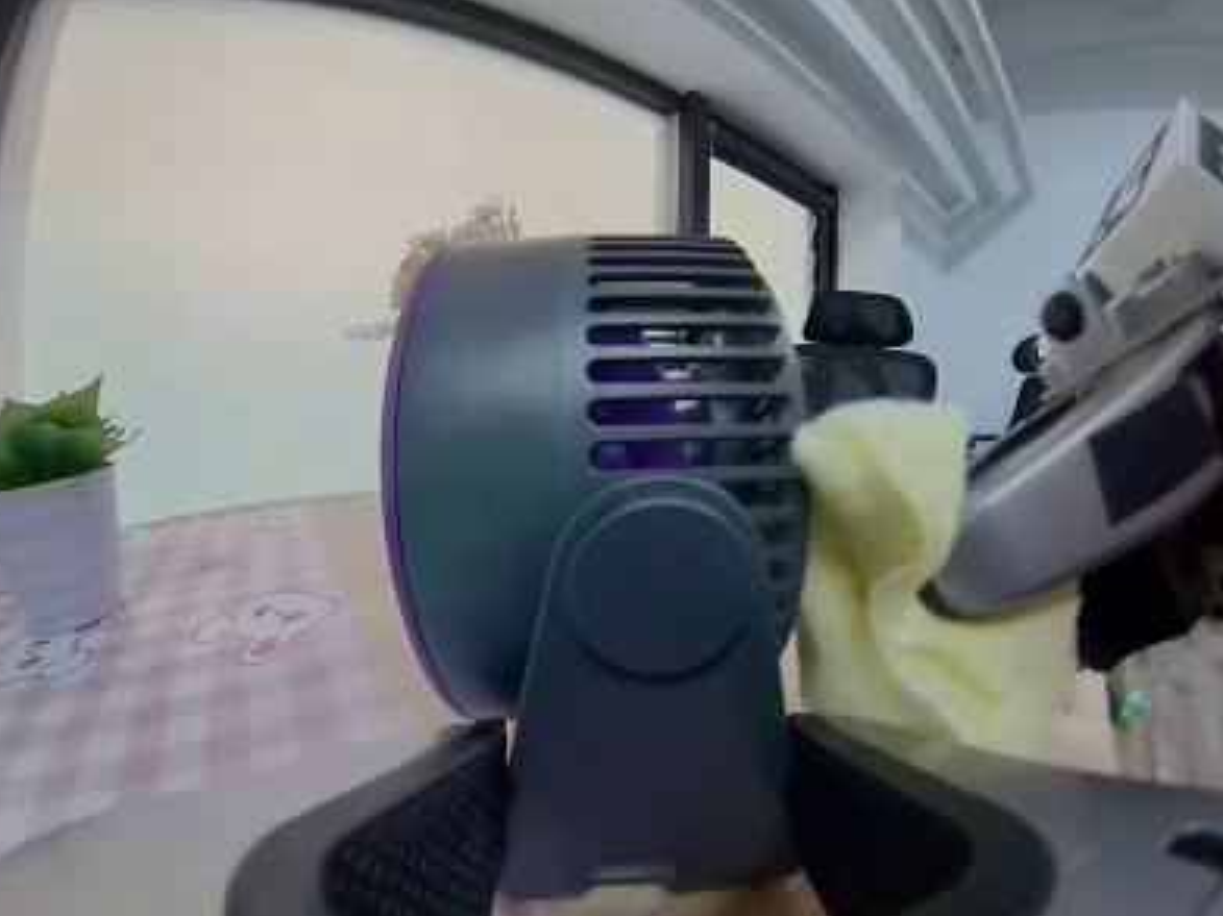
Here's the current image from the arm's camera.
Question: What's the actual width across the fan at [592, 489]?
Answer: Maybe 7.2 cm.

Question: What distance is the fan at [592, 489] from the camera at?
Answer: I'd say 5.9 cm.

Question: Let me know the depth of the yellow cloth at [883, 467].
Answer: 7.3 cm.

